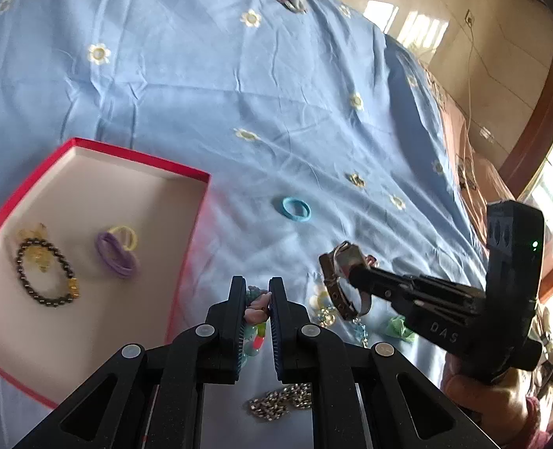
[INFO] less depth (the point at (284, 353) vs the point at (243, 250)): The point at (284, 353)
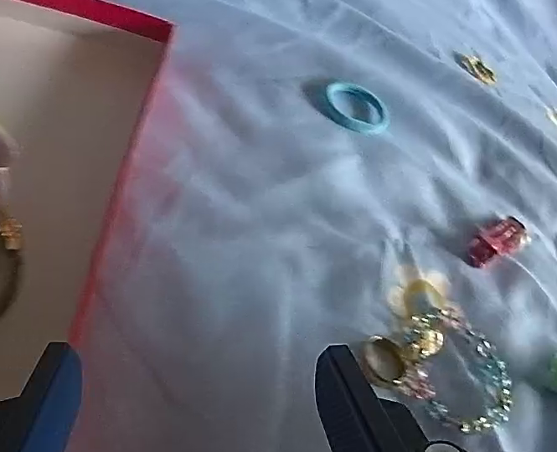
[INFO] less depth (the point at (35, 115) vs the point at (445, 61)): The point at (35, 115)
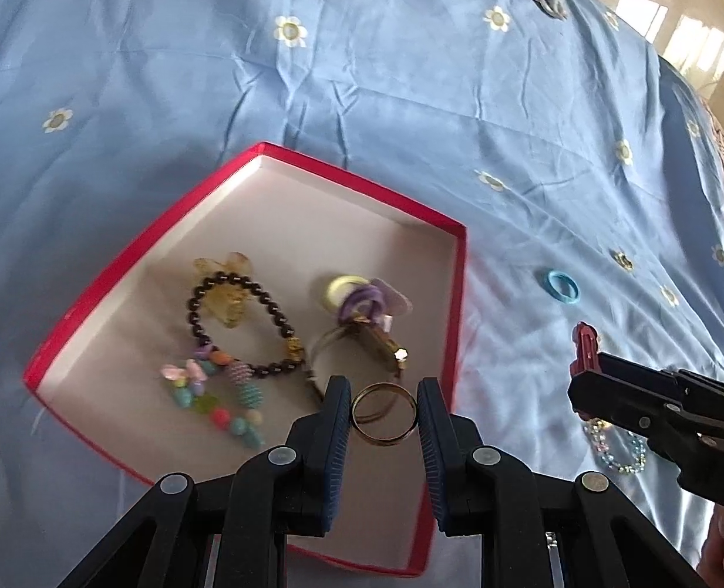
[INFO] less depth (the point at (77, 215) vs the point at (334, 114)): The point at (77, 215)
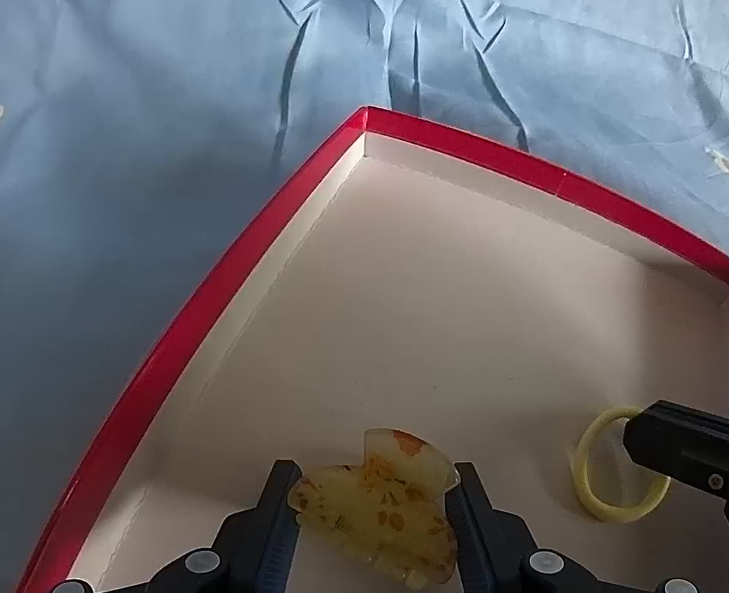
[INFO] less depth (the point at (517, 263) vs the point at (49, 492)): The point at (49, 492)
